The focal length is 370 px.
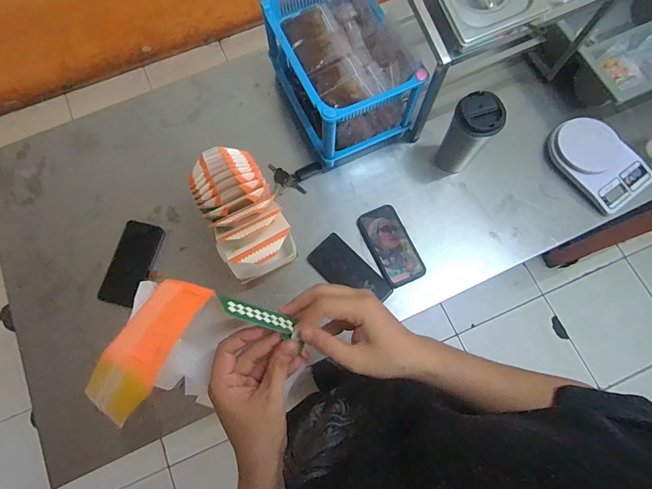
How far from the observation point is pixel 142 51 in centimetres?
165.0

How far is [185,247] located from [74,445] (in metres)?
0.39

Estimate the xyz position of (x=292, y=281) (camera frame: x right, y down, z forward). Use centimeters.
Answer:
(-6.6, 7.2, 72.0)

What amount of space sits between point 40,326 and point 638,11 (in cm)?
138.8

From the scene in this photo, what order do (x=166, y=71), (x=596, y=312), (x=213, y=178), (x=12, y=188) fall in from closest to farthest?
1. (x=213, y=178)
2. (x=12, y=188)
3. (x=596, y=312)
4. (x=166, y=71)

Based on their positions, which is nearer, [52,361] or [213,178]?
[213,178]

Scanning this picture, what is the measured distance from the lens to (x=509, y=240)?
2.385 feet

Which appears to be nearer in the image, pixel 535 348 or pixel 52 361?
pixel 52 361

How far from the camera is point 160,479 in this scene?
49.96 inches

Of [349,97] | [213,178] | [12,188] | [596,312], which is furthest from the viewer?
[596,312]

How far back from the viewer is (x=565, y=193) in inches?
29.07

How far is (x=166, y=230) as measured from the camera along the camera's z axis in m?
0.74

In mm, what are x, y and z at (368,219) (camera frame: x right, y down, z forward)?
(85, -51, 742)

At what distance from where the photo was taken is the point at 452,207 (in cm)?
75.8

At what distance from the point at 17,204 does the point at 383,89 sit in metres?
0.77

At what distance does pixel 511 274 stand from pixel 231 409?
1.37 metres

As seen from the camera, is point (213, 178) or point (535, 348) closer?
point (213, 178)

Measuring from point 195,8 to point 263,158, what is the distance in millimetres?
1219

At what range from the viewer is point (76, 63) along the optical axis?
1585mm

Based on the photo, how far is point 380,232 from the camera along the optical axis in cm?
72.9

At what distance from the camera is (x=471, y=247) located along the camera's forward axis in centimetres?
73.4

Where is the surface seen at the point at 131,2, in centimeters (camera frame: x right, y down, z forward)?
(-77.2, -96.4, 145.5)

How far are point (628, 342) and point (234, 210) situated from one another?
1427 millimetres
